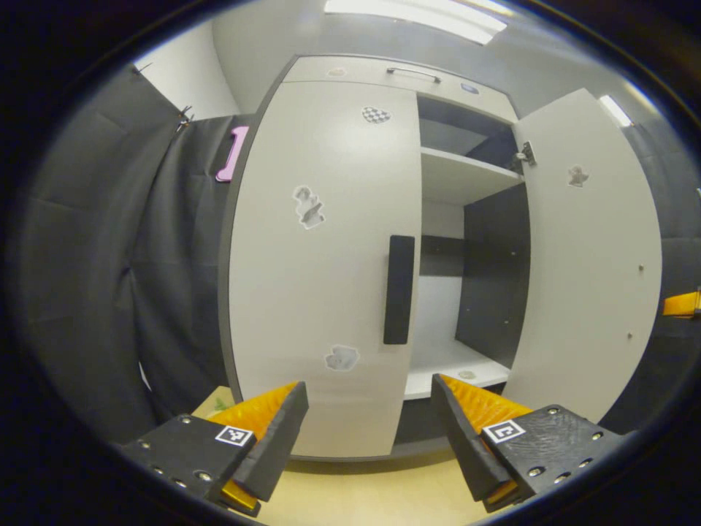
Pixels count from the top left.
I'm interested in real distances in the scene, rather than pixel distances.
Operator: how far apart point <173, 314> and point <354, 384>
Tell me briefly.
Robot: approx 760 mm
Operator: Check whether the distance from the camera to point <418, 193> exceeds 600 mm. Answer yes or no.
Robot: no
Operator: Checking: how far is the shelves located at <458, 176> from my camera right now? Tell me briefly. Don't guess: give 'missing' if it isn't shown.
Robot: Its depth is about 403 mm.
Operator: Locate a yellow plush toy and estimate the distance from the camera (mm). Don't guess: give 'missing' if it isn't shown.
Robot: missing
